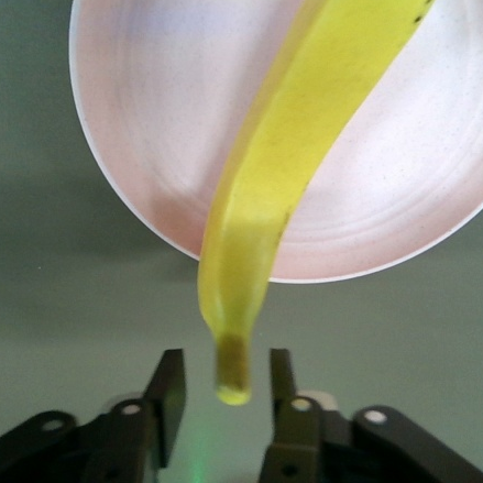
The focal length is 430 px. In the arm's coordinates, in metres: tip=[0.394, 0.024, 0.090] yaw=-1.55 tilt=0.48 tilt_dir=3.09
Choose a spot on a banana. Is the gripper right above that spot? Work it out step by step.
Banana: pixel (365, 4)
Going straight down, the gripper lands at: (230, 329)
Gap right in the image ~ 0.047 m
Gap up in the image ~ 0.122 m
Image right, in the arm's axes = (cos(yaw), sin(yaw)) = (cos(-1.55), sin(-1.55)) = (0.021, -1.000)
Image up, in the arm's axes = (-sin(yaw), cos(yaw)) = (1.000, 0.021)
Move = gap right * image right + gap up * image up = 0.047 * (0.021, -1.000) + 0.122 * (1.000, 0.021) = (0.123, -0.044) m
Goal = tip + move = (0.394, 0.024) + (0.123, -0.044) = (0.517, -0.020) m
Distance to move = sqrt(0.123**2 + (-0.044)**2) = 0.131 m
Lined up (within 0.02 m)? 0.131 >= 0.02, so no
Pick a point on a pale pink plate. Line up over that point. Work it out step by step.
Pale pink plate: pixel (177, 34)
Going straight down, the gripper lands at: (230, 329)
Gap right in the image ~ -0.023 m
Gap up in the image ~ 0.106 m
Image right, in the arm's axes = (cos(yaw), sin(yaw)) = (cos(-1.55), sin(-1.55)) = (0.021, -1.000)
Image up, in the arm's axes = (-sin(yaw), cos(yaw)) = (1.000, 0.021)
Move = gap right * image right + gap up * image up = -0.023 * (0.021, -1.000) + 0.106 * (1.000, 0.021) = (0.106, 0.025) m
Goal = tip + move = (0.394, 0.024) + (0.106, 0.025) = (0.500, 0.049) m
Distance to move = sqrt(0.106**2 + 0.025**2) = 0.109 m
Lined up already (within 0.02 m)? 0.109 >= 0.02, so no
